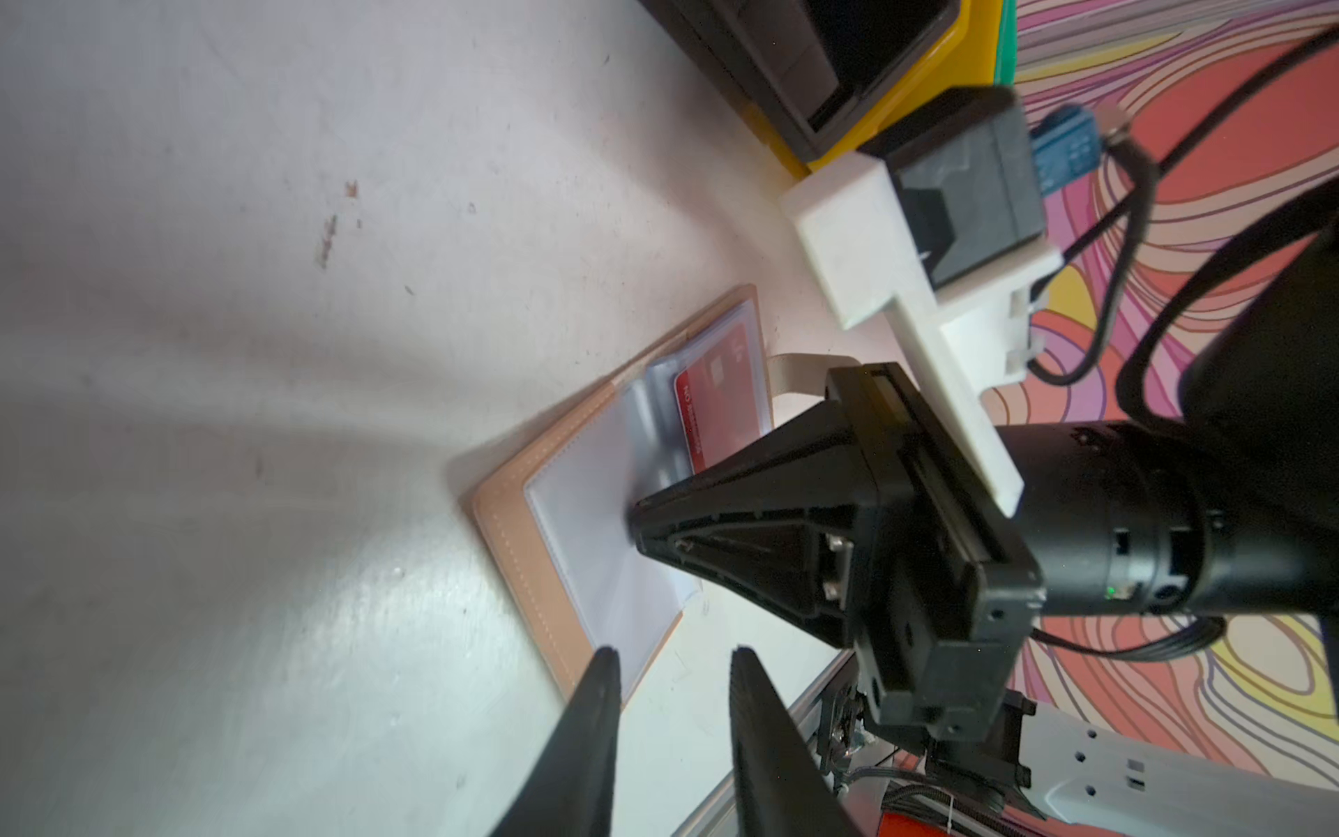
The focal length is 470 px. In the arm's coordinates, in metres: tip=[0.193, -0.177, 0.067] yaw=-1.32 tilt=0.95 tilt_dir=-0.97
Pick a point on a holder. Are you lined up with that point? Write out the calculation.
Holder: at (522, 552)
Going straight down, the gripper lands at: (491, 581)
Gap right in the image ≈ 0.006 m
Gap up in the image ≈ 0.008 m
Image right, in the arm's axes = (cos(yaw), sin(yaw)) = (cos(-1.32), sin(-1.32)) = (0.248, -0.969)
Image up, in the arm's axes = (-sin(yaw), cos(yaw)) = (0.969, 0.248)
Move = gap right × image right + gap up × image up = 0.006 × (0.248, -0.969) + 0.008 × (0.969, 0.248) = (0.009, -0.004) m
Target = tip + move = (0.193, -0.177) + (0.009, -0.004) = (0.202, -0.181) m
Distance to move = √(0.009² + (-0.004)²) = 0.010 m
Lined up (within 0.02 m)? 0.010 < 0.02, so yes
